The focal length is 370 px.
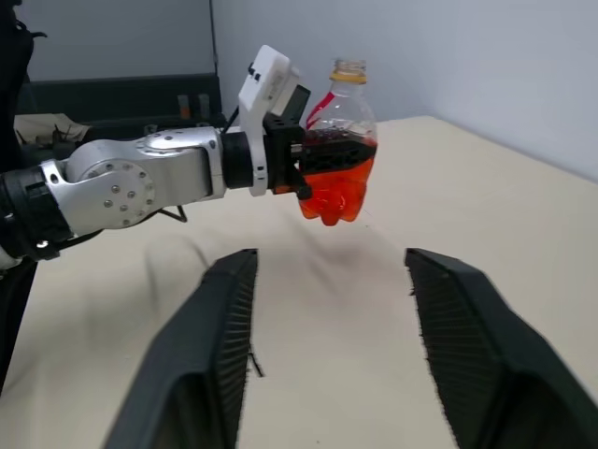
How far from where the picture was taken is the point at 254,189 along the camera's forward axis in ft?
0.938

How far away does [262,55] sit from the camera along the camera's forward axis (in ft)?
0.794

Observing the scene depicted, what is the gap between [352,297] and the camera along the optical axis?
312mm

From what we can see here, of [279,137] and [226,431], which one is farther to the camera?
[279,137]

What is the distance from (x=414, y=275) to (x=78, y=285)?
0.329m

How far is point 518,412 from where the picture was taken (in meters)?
0.063

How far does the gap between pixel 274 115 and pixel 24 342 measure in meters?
0.257

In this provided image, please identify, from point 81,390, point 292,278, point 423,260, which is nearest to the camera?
point 423,260

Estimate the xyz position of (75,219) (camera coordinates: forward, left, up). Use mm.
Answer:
(236, 146, 5)

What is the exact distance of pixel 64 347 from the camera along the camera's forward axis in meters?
0.274

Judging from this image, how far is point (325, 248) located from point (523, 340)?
12.17 inches

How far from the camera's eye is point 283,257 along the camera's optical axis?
361mm

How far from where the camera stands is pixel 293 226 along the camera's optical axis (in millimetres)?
406

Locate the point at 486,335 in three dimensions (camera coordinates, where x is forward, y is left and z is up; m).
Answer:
(0.064, -0.033, -0.019)

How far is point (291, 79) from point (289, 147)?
49 millimetres

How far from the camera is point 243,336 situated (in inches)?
2.83

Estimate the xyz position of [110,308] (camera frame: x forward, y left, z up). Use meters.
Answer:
(0.308, 0.159, -0.069)

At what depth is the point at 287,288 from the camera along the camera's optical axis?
0.323 meters

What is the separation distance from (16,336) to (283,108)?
0.927 feet

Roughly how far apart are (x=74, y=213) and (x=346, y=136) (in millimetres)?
205

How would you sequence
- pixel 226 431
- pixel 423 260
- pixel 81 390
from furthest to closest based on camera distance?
pixel 81 390
pixel 423 260
pixel 226 431

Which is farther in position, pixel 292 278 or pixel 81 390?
pixel 292 278

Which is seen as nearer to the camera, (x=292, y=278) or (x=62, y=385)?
(x=62, y=385)
